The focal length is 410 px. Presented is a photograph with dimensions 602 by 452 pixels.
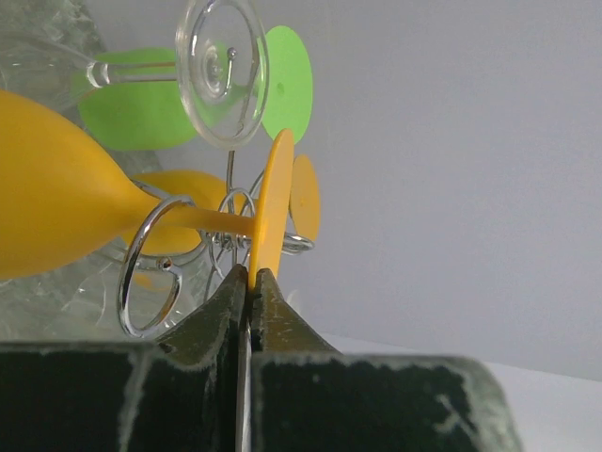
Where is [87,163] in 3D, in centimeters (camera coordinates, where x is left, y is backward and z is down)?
(7.8, -14.1, -2.3)

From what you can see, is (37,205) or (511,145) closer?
(37,205)

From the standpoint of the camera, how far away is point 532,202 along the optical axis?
1.843 ft

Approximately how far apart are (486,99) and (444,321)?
455 mm

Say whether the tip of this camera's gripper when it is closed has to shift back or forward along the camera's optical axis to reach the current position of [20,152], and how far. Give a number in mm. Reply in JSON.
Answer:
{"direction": "back", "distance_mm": 18}

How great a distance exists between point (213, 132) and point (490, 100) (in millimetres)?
405

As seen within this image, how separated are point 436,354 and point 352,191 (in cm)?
45.9

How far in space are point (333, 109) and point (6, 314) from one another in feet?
1.505

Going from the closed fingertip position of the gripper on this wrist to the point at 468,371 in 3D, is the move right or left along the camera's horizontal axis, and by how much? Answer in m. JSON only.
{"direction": "right", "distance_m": 0.031}

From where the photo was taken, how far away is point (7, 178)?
0.129 metres

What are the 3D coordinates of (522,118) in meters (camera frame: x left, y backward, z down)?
(-0.253, -0.483, -0.123)

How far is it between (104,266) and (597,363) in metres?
0.859

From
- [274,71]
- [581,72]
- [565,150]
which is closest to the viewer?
[274,71]

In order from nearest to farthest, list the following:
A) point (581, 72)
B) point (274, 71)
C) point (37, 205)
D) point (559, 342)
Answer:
point (37, 205) < point (274, 71) < point (581, 72) < point (559, 342)

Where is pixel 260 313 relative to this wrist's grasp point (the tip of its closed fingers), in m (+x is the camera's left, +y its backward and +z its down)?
(-0.007, 0.049, 0.003)

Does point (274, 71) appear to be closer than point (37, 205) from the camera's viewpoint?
No

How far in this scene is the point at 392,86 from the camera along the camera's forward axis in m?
0.491

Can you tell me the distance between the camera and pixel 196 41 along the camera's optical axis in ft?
0.524

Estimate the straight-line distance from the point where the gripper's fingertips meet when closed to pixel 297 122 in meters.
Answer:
0.163

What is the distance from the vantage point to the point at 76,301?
20.54 inches

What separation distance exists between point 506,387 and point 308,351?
0.876m

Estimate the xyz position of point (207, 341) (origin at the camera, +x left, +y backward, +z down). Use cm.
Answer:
(1.9, -8.1, 2.3)

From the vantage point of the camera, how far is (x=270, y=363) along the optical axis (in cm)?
3.4

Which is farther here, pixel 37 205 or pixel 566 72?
pixel 566 72

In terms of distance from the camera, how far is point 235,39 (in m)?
0.180

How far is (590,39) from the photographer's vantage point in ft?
1.353

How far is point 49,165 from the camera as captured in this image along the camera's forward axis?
0.134 metres
